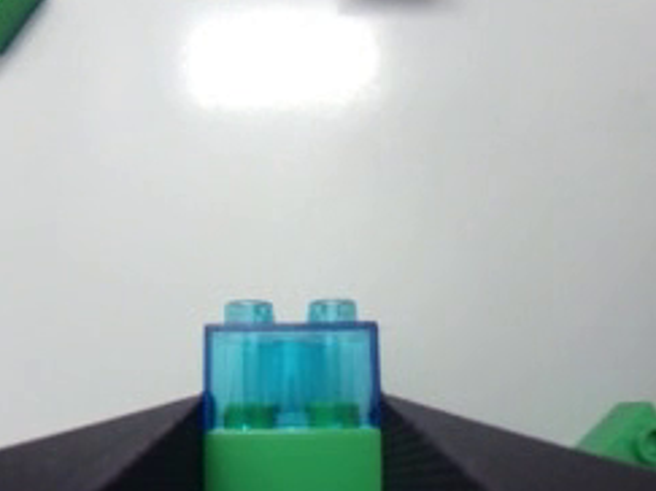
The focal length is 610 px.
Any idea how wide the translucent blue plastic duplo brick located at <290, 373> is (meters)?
about 0.018 meters
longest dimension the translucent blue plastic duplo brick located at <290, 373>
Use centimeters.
about 3.0 centimeters
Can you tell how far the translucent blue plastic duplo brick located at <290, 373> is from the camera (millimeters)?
about 105 millimeters
